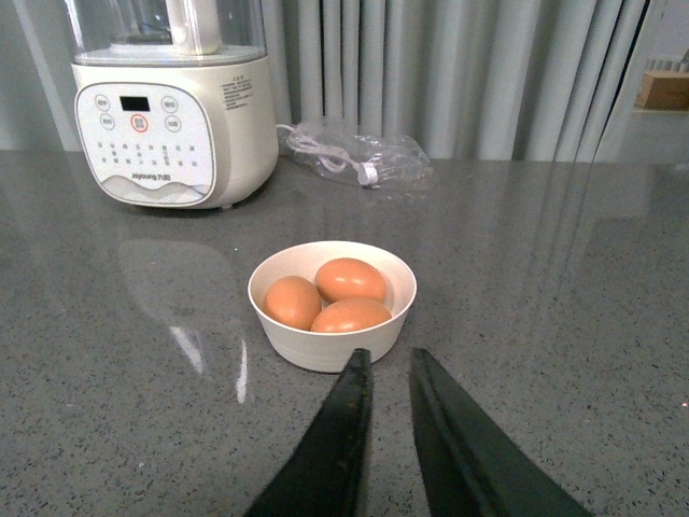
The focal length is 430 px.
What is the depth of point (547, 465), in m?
0.23
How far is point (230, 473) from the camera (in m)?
0.23
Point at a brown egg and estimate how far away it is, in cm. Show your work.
Location: (350, 315)
Edge pixels: (313, 322), (386, 307)
Span in pixels = √((386 - 313)² + (322 - 307)²) = 75 px
Physical span ≈ 5.0 cm
Depth = focal length · physical span / span in pixels = 430 · 5.0 / 75 = 28.7 cm
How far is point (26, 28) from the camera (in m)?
0.65
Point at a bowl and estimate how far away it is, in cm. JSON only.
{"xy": [312, 350], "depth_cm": 26.8}
